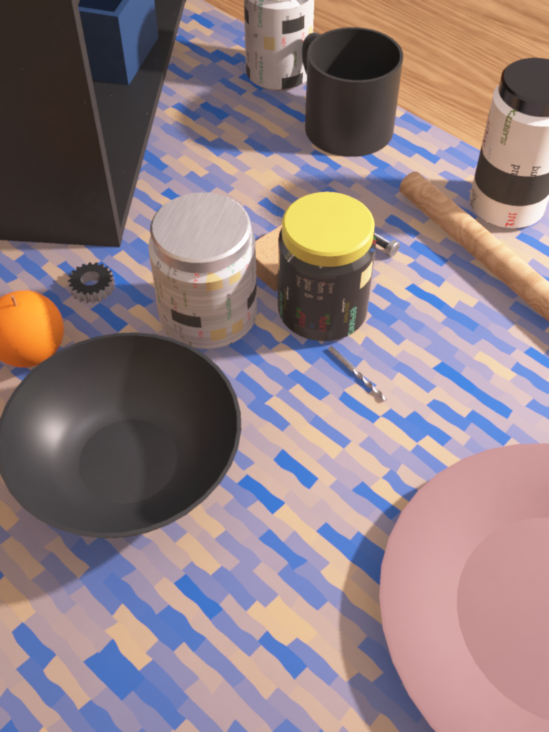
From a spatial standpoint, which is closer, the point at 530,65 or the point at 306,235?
the point at 306,235

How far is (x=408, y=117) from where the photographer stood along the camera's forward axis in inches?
35.55

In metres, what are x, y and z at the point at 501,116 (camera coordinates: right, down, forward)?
(0.187, -0.205, 0.720)

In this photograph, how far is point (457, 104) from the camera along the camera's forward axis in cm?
202.4

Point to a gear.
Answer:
(94, 289)

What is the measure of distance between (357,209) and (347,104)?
193mm

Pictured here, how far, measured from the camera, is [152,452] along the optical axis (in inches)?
25.69

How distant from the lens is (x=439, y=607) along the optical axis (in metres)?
0.575

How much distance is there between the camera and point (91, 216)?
762 millimetres

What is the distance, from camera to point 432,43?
2.173 meters

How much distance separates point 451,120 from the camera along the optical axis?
6.523 ft

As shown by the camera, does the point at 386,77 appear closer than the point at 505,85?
No

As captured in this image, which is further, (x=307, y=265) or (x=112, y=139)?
(x=112, y=139)

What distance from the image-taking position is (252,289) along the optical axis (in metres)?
0.693

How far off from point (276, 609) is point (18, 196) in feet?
1.356

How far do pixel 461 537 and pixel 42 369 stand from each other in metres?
0.324

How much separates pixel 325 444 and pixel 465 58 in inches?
68.34

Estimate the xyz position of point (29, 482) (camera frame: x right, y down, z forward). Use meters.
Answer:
(-0.171, 0.081, 0.610)
